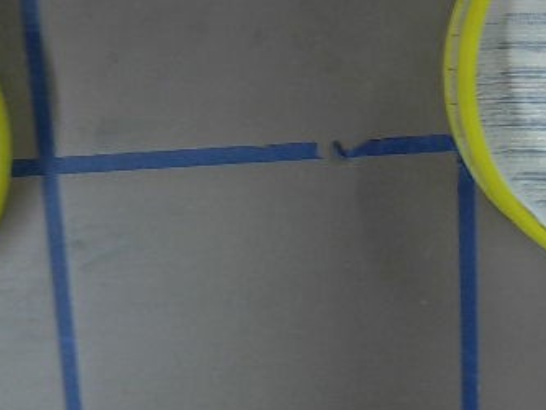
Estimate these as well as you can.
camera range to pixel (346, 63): 41.9 cm.
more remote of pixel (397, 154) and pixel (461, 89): Pixel (397, 154).
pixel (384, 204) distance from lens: 43.4 cm.
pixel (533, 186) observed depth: 40.2 cm.
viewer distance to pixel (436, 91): 42.0 cm.
